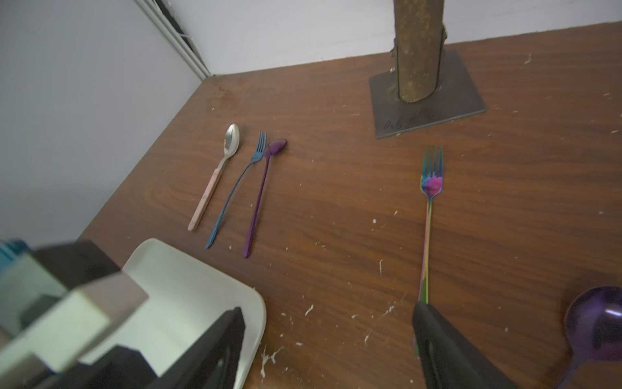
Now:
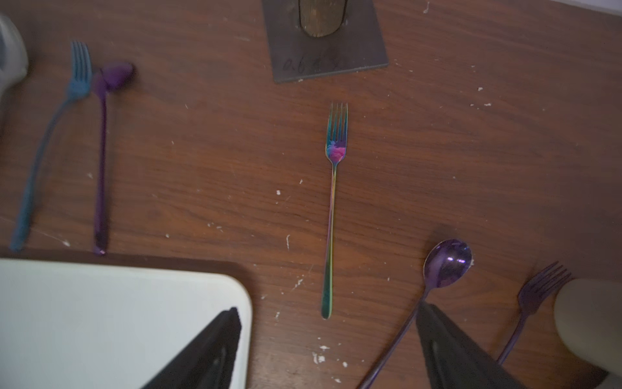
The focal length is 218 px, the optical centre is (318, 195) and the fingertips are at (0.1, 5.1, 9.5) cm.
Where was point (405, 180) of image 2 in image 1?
[520, 214]
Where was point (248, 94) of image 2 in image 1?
[355, 149]
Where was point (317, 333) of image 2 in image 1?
[409, 373]
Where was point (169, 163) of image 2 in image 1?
[296, 198]
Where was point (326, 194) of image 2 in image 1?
[421, 224]
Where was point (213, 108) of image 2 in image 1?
[330, 160]
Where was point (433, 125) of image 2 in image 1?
[556, 157]
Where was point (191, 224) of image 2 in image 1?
[304, 241]
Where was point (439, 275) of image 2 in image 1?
[595, 335]
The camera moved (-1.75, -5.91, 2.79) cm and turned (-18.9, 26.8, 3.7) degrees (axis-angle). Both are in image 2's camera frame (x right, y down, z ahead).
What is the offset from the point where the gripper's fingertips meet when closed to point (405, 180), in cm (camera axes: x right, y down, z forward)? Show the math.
Match in image 1: (520, 214)
Lens distortion: small
Without the rotation = (520, 214) rotated by (18.9, -26.8, -3.7) degrees = (382, 136)
Parallax in y = 136 - 180 = -44 px
Pixels from centre = 136 - 195 = -59 px
Depth = (focal length * move down - pixels from centre * move ahead) / parallax = (218 * (-5.91) - (-59) * 2.79) / (-44) = (-1288.38 - (-164.61)) / (-44) = -1123.77 / (-44) = 25.5 cm
Right of the camera = (x - centre x) * depth / focal length = (405 - 318) * 25.5 / 218 = 10.2 cm
Down from the camera = (y - centre y) * depth / focal length = (180 - 195) * 25.5 / 218 = -1.8 cm
From the fingertips = (right, down, depth) - fingertips = (10.2, -1.8, 25.5) - (0.1, 5.1, 9.5) = (10.1, -6.9, 16.0) cm
If I closed now, would that point be between the fingertips? no
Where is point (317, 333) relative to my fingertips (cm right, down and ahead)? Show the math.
Match in image 1: (409, 373)
Lens distortion: small
Without the rotation = (409, 373) rotated by (18.9, -26.8, -3.7) degrees = (302, 266)
Parallax in y = 266 - 333 = -67 px
Pixels from centre = 266 - 195 = 71 px
Depth = (focal length * move down - pixels from centre * move ahead) / parallax = (218 * (-5.91) - 71 * 2.79) / (-67) = (-1288.38 - 198.09) / (-67) = -1486.47 / (-67) = 22.2 cm
Right of the camera: about 0.0 cm
Down from the camera: about 13.1 cm
From the fingertips = (right, down, depth) - fingertips = (0.0, 13.1, 22.2) - (0.1, 5.1, 9.5) = (-0.1, 8.0, 12.7) cm
If I closed now, would that point be between the fingertips? no
